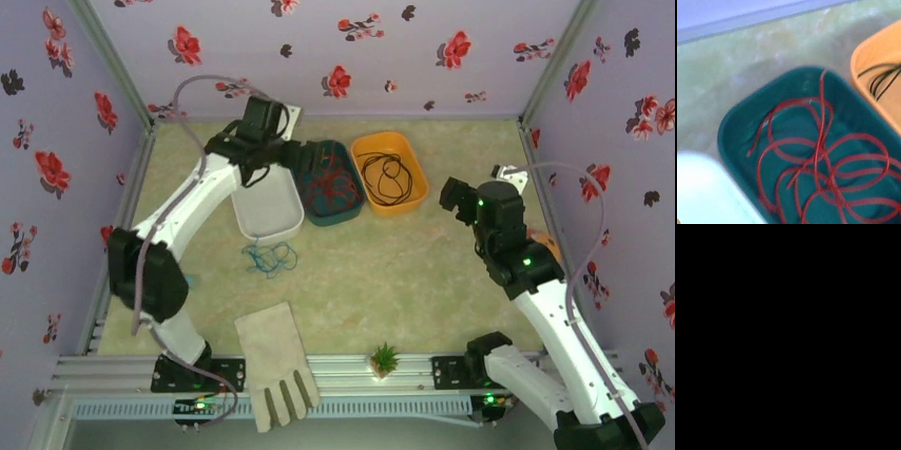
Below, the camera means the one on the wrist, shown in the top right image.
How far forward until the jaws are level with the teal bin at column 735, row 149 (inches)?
Something like 7 in.

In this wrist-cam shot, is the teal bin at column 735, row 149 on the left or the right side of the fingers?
Left for the teal bin at column 735, row 149.

